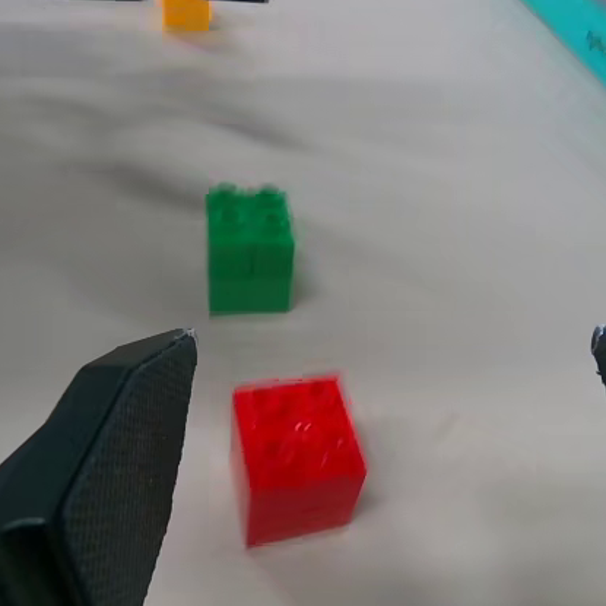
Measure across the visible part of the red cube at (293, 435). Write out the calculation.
Physical span ≈ 4.3 cm
Endpoints: (285, 383), (310, 532)
Span in pixels = √((310 − 285)² + (532 − 383)²) = 151 px
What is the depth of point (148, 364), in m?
0.079
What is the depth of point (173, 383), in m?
0.089
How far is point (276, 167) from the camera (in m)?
0.282
